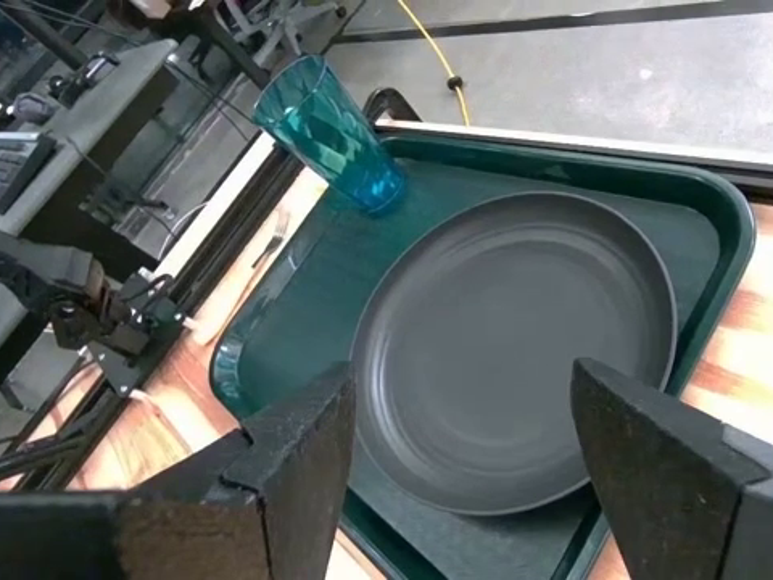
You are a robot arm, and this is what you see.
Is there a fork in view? Yes, there is.
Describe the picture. A gripper's open jaws reach over a dark green tray with a grey plate and a teal cup, on a wood-patterned table with a fork and cluttered lab equipment nearby.
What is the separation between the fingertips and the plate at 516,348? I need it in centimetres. Approximately 29.5 centimetres
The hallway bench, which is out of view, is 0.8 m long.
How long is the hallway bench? The hallway bench is 0.8 m long.
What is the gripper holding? Nothing, it looks open and empty.
